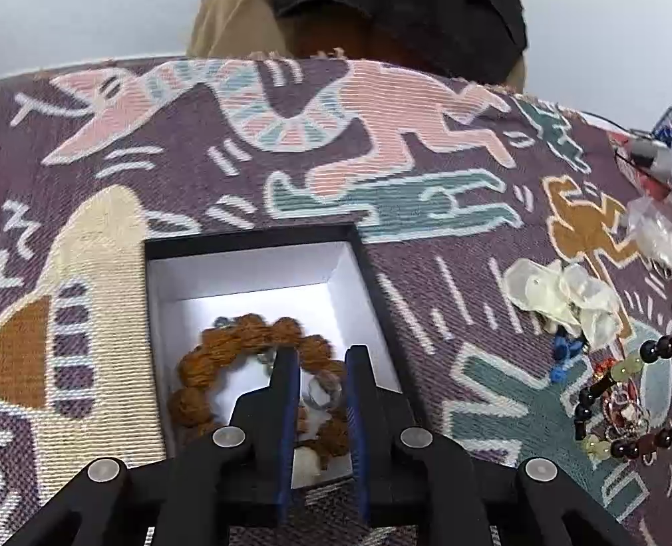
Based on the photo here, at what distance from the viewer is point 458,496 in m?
0.063

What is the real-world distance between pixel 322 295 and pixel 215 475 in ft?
0.569

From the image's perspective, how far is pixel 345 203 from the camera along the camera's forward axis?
289 millimetres

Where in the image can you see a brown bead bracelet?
[208, 369]

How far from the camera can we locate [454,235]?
11.87 inches

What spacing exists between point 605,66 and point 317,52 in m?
0.818

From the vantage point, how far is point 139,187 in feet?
0.822

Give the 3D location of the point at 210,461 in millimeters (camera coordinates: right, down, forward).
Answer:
(-25, 38, 73)

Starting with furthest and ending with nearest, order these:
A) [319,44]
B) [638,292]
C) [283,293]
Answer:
[319,44] → [638,292] → [283,293]

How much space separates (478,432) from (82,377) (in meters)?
0.223

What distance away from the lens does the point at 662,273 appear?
371 mm

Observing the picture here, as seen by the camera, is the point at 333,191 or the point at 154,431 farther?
the point at 333,191

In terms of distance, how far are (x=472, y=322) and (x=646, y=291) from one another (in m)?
0.251

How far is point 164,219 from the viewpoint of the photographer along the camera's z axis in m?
0.243

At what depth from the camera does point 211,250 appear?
0.608 feet

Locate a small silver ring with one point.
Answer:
[323,392]

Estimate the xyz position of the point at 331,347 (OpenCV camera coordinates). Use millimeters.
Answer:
(-2, 39, 211)

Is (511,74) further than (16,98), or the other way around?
(511,74)

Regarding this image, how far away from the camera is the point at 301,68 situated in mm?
332
